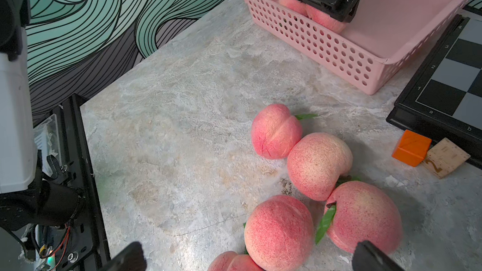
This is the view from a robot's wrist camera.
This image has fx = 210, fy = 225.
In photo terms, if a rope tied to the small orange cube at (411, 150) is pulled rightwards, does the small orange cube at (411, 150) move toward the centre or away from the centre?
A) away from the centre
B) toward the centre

A

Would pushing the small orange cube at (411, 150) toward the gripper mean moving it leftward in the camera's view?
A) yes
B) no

A

